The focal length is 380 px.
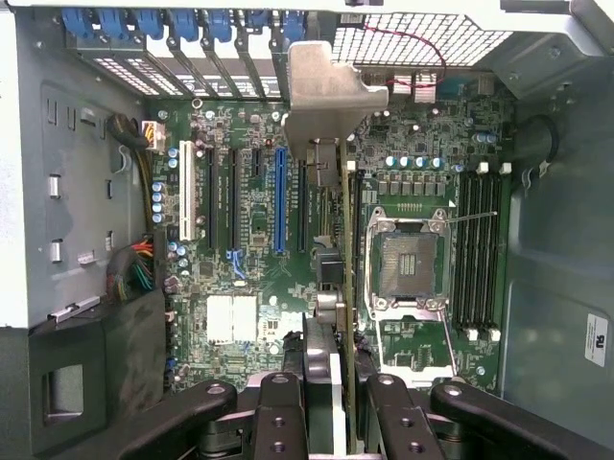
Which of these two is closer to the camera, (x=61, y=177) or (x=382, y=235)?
(x=61, y=177)

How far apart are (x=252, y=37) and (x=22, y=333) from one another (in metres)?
0.209

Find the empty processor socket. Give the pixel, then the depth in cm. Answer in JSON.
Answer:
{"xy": [408, 260], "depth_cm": 34.1}

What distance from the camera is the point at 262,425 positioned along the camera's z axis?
81 mm

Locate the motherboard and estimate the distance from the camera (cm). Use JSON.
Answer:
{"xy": [260, 221], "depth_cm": 33.9}

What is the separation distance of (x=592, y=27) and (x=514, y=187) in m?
0.156

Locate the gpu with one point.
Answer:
(326,91)

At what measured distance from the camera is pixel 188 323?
347 millimetres

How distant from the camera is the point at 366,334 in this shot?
1.138 feet

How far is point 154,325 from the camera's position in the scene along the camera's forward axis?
0.306 metres

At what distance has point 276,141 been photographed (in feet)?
1.100

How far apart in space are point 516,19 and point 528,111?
0.135 m

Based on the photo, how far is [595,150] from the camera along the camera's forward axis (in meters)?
0.235

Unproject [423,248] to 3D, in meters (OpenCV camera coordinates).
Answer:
(0.106, 0.013, 0.340)

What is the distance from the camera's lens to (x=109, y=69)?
0.254 metres

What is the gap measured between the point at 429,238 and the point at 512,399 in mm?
159

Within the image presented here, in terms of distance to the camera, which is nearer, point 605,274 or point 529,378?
point 605,274

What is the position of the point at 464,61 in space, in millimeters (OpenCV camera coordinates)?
(120, -131, 284)

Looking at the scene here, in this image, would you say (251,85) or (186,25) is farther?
(251,85)

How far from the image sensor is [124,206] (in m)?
0.303
